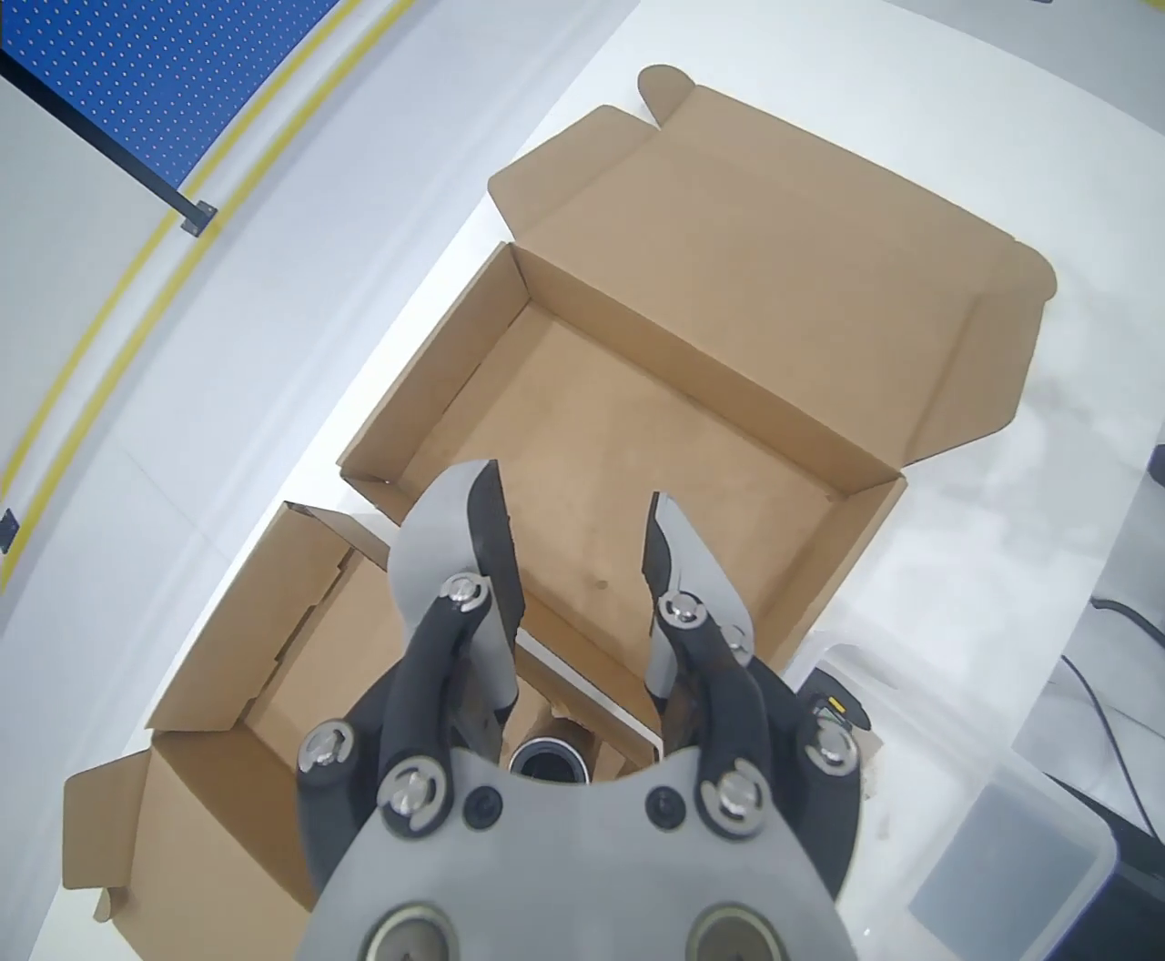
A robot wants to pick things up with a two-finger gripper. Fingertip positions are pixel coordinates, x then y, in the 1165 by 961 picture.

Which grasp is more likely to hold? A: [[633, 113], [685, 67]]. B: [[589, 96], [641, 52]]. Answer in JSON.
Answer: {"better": "A", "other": "misses"}

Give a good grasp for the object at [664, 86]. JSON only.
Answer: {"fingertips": [[636, 116], [688, 68]]}

